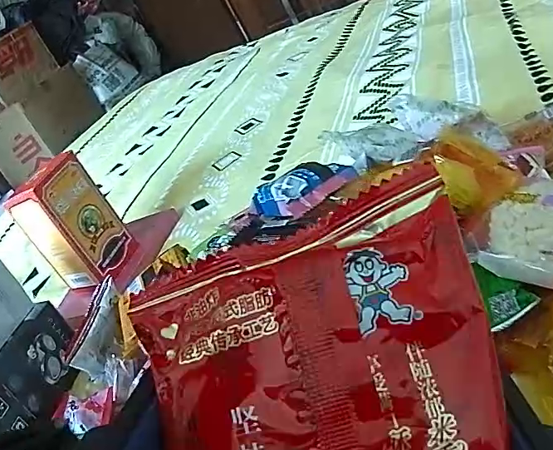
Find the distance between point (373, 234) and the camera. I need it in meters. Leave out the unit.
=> 0.102
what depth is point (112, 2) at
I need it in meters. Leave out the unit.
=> 2.617
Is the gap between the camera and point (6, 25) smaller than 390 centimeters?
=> Yes.
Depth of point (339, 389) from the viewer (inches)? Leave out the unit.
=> 3.5
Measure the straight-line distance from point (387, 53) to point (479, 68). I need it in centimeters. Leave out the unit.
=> 23.7
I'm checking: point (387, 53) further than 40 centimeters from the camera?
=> Yes.
